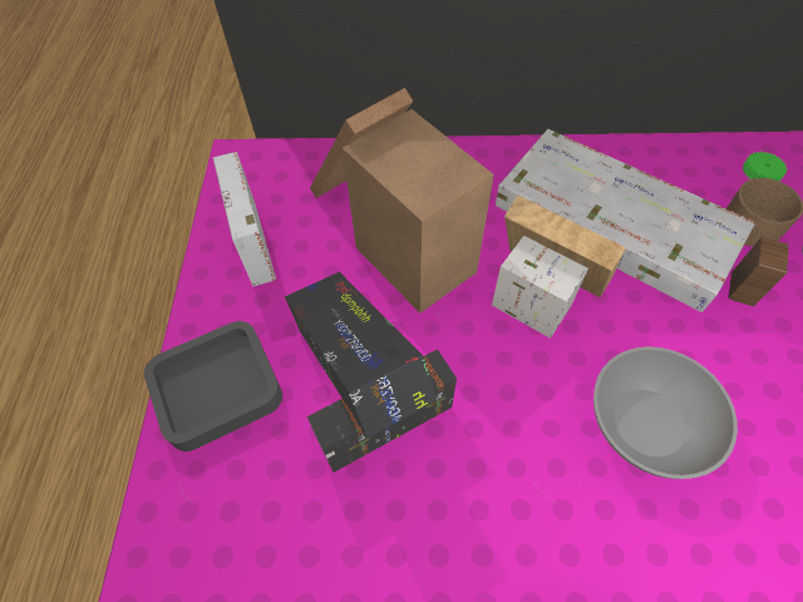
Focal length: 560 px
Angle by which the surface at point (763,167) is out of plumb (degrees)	89°
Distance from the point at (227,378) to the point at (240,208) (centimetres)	16.1 cm
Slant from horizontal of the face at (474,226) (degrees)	90°
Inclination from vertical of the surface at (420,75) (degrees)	0°
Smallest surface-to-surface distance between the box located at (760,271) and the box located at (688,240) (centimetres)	0.7 cm
